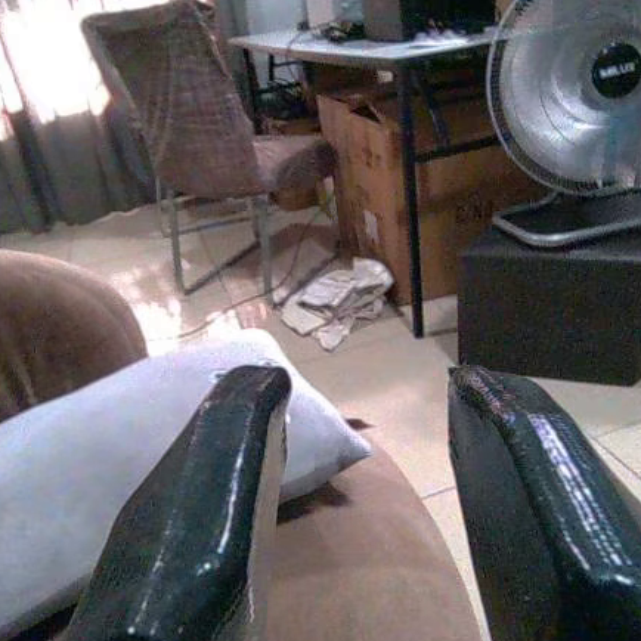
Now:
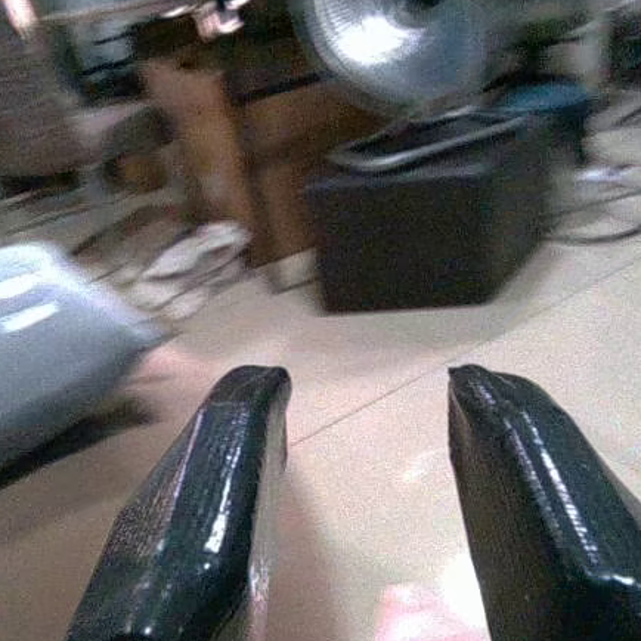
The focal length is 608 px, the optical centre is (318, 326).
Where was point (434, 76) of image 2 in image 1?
[612, 159]
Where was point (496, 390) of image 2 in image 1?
on the gripper
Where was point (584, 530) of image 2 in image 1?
on the gripper
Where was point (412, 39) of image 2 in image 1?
[595, 126]
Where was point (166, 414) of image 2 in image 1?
[357, 497]
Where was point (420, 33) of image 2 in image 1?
[604, 122]
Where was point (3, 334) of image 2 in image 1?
hidden
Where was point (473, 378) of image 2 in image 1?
on the gripper
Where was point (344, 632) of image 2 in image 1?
out of view
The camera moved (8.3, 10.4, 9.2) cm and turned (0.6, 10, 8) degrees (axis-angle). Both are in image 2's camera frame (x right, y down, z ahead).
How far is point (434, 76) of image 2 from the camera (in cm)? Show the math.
Same point in image 1: (612, 159)
Lens distortion: small
With the camera's turn undone = (612, 159) rotated by (-0.6, -10, -8) degrees = (466, 146)
Disparity in y = 146 - 76 = 70 px
Pixels from centre = 146 - 326 = -180 px
Depth = (focal length · move down - pixels from centre · move ahead) / disparity = (608 · 10.4 - (-180) · 9.2) / 70 = (6323.2 - (-1656)) / 70 = 7979.2 / 70 = 114.0 cm
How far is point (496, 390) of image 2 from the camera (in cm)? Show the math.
Same point in image 1: it moves with the camera, so can't triangulate
Depth ≈ 8.6 cm
